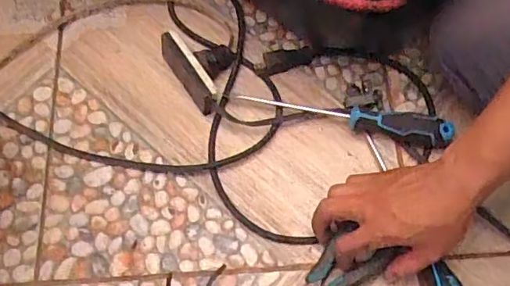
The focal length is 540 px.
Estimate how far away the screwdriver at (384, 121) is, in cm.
61.0
